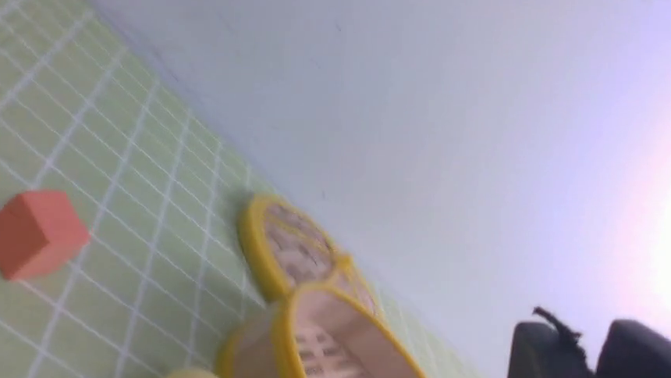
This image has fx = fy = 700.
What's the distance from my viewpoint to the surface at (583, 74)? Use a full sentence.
The depth of the surface at (583, 74) is 0.805 metres.

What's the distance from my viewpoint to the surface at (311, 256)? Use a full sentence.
The depth of the surface at (311, 256) is 0.683 metres.

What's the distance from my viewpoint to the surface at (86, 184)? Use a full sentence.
The depth of the surface at (86, 184) is 0.491 metres.

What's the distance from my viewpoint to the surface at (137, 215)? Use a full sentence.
The depth of the surface at (137, 215) is 0.523 metres.

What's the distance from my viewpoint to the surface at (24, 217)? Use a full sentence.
The depth of the surface at (24, 217) is 0.365 metres.

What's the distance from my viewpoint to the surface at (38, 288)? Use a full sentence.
The depth of the surface at (38, 288) is 0.385 metres.

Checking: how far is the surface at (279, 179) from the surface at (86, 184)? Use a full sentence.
The estimated distance from the surface at (86, 184) to the surface at (279, 179) is 0.361 metres.

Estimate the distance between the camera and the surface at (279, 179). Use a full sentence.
The surface at (279, 179) appears at a camera distance of 0.836 metres.

